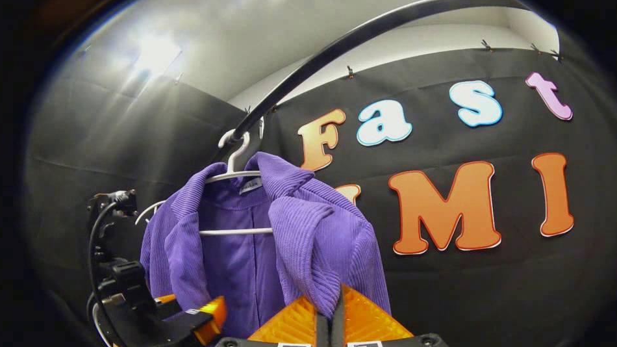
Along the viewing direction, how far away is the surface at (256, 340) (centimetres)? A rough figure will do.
6 centimetres

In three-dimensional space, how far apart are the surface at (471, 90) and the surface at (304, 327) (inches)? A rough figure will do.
39 inches

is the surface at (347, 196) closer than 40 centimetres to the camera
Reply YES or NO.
NO

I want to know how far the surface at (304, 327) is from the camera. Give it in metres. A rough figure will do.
0.08 metres

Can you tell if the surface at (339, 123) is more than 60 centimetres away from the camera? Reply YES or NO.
YES

